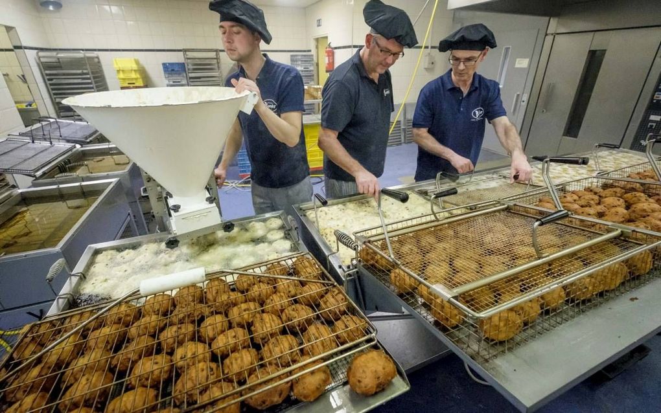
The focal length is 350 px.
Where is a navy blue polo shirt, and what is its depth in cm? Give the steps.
Position in the image: (262, 140)
Endpoints: (264, 54), (276, 186)
Size in pixels = √((276 - 264)² + (186 - 54)²) = 133 px
Actual size ≈ 63.6 cm
Distance = focal length × actual size / size in pixels = 350 × 63.6 / 133 = 167.4 cm
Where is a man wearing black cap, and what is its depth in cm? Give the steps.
Position in the image: (463, 112)
Endpoints: (461, 172), (466, 26)
Size in pixels = √((466 - 461)² + (172 - 26)²) = 146 px
Actual size ≈ 83.0 cm
Distance = focal length × actual size / size in pixels = 350 × 83.0 / 146 = 199.0 cm
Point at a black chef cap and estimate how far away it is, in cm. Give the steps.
Position in the image: (468, 39)
Endpoints: (438, 43), (493, 35)
Size in pixels = √((493 - 438)² + (43 - 35)²) = 56 px
Actual size ≈ 28.3 cm
Distance = focal length × actual size / size in pixels = 350 × 28.3 / 56 = 176.9 cm
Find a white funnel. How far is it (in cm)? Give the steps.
Position in the image: (168, 129)
Endpoints: (62, 102), (226, 138)
Size in pixels = √((226 - 62)² + (138 - 102)²) = 168 px
Actual size ≈ 47.5 cm
Distance = focal length × actual size / size in pixels = 350 × 47.5 / 168 = 99.0 cm
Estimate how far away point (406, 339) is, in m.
1.597
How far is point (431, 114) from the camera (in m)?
2.040
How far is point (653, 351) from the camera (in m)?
1.639
